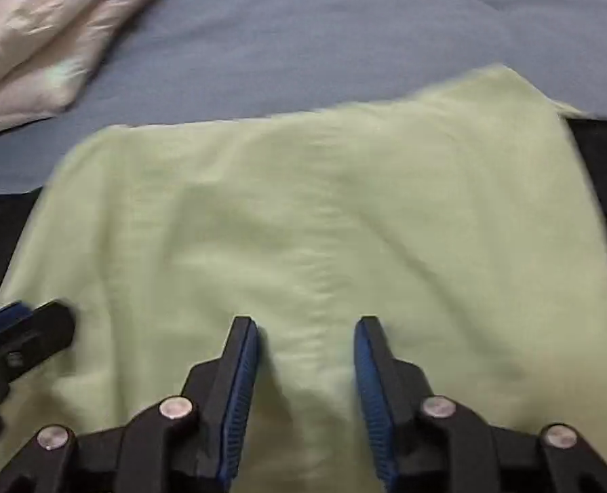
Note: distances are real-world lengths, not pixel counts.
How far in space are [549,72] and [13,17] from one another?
436 millimetres

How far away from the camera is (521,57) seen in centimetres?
20.0

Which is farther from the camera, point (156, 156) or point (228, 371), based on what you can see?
point (156, 156)

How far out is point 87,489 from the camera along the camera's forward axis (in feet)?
0.211

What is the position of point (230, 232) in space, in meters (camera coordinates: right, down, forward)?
(-0.028, -0.005, 0.156)

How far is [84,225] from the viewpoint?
0.580 feet

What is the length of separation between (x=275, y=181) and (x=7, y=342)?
0.120 meters

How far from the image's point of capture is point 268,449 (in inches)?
4.39

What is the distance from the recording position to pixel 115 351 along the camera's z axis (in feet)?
0.462

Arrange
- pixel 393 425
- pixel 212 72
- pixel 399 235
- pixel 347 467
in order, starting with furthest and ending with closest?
pixel 212 72
pixel 399 235
pixel 347 467
pixel 393 425

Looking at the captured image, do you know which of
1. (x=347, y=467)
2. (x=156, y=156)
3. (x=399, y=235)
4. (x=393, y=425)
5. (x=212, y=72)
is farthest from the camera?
(x=212, y=72)

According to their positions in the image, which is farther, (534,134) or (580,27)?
(580,27)

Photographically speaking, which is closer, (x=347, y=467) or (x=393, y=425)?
(x=393, y=425)

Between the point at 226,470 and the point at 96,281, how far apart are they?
122 millimetres

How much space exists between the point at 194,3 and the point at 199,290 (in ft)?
1.114

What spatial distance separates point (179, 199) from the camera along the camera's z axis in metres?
0.169

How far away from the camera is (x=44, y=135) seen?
0.318 m

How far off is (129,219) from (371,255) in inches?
4.25

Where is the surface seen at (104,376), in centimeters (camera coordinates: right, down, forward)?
(-7.2, 4.8, 13.5)

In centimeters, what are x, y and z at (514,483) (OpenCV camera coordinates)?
(4.2, 4.8, 6.6)

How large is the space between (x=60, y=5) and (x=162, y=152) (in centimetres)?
25.5

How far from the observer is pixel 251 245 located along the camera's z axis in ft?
0.492

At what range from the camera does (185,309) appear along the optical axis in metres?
0.143
